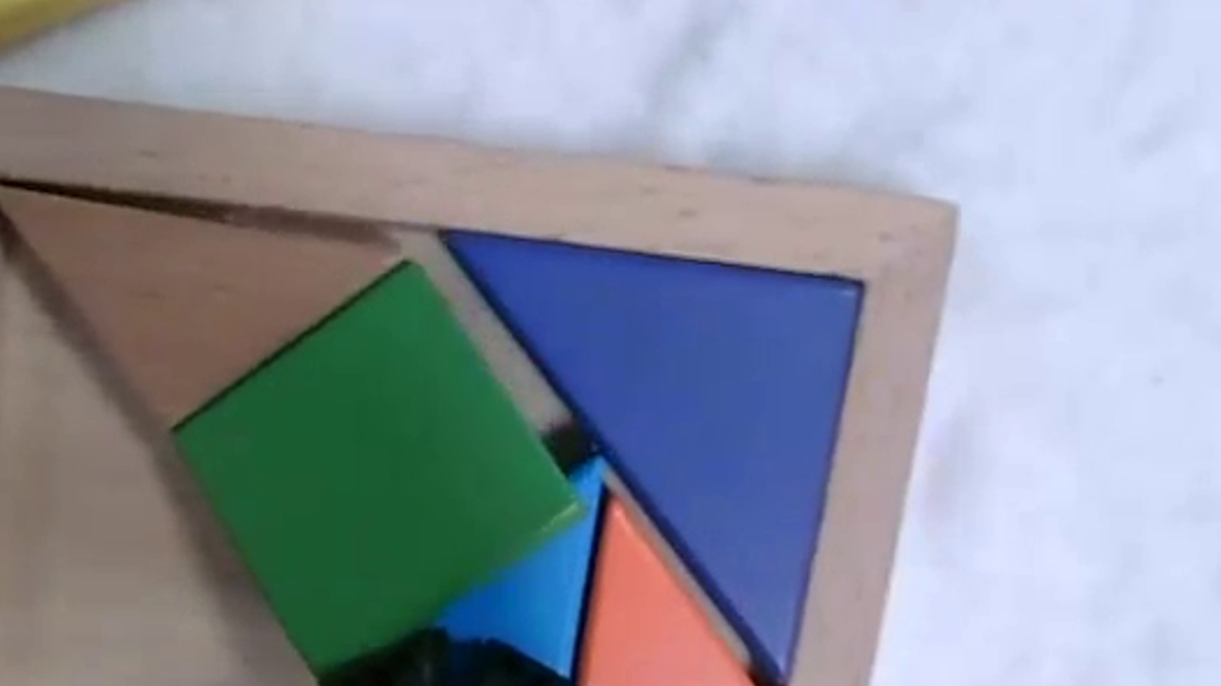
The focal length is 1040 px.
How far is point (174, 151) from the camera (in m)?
0.12
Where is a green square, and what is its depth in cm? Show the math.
Position in the image: (376, 464)
Edges: (244, 557), (499, 385)
Size in pixels = sqrt((499 - 244)**2 + (557 - 385)**2) = 308 px
True size ~ 3.5 cm
Depth = focal length * true size / size in pixels = 1040 * 3.5 / 308 = 11.8 cm
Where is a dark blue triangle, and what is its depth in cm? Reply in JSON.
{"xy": [700, 397], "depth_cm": 11.7}
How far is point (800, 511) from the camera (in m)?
0.12
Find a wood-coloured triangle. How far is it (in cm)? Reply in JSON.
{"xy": [154, 293], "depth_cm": 11.7}
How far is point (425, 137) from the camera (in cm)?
11.4
